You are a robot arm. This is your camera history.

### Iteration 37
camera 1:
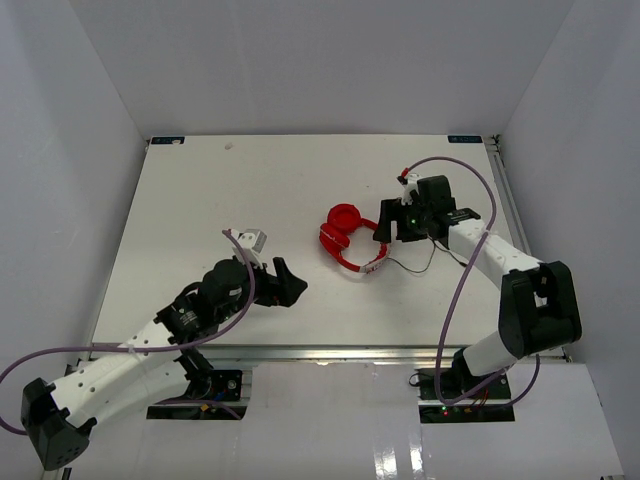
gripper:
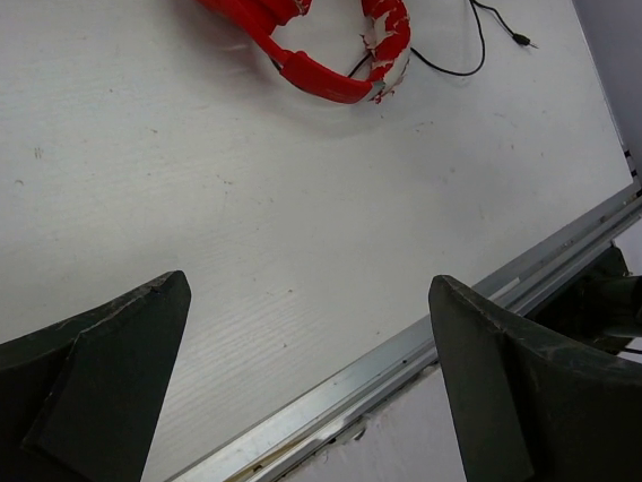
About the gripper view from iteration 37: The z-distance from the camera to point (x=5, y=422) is 0.067 m.
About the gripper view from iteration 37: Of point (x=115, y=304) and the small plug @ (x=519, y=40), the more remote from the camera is the small plug @ (x=519, y=40).

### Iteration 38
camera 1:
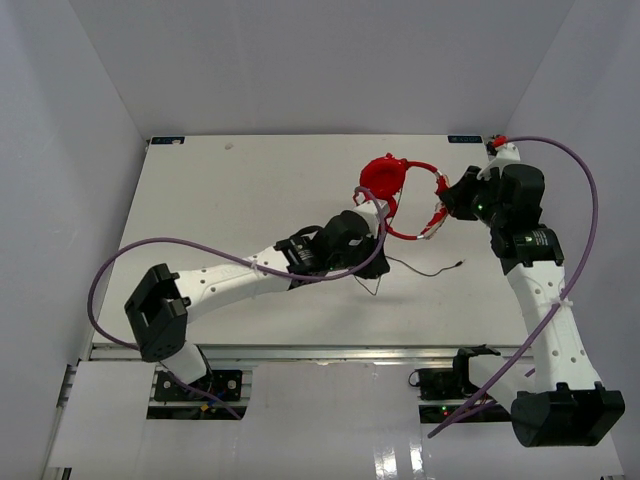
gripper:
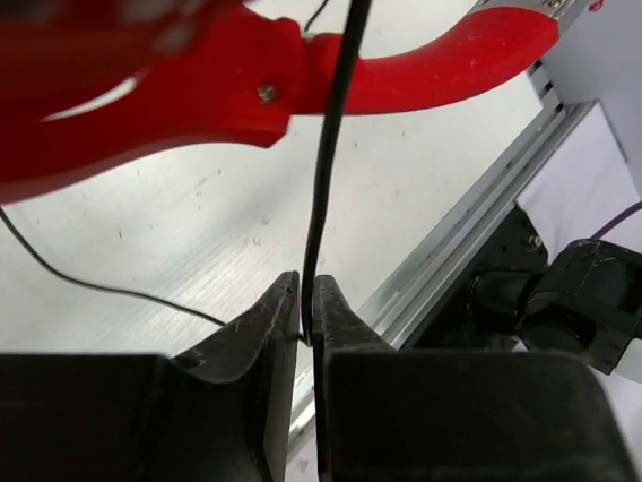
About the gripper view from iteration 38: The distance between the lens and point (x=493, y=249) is 0.434 m.
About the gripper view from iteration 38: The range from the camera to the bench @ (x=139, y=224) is 0.284 m.
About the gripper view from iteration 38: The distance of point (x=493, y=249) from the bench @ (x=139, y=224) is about 0.323 m.
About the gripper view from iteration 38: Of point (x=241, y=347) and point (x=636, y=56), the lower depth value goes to point (x=241, y=347).
